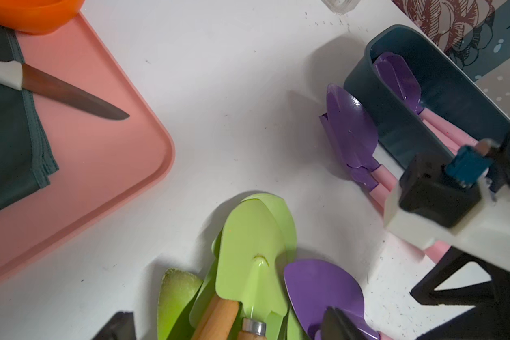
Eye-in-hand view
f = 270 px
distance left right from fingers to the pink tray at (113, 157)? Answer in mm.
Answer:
107 mm left
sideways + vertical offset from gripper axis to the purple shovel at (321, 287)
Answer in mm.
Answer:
82 mm right, 111 mm down
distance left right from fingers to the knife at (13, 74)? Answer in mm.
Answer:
191 mm left
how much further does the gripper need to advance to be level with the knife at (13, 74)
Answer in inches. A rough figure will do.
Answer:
7 in
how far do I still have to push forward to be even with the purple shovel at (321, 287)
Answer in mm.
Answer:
108 mm
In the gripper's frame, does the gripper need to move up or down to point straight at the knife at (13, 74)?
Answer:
up
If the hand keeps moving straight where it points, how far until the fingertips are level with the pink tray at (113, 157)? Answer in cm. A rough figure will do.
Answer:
17 cm
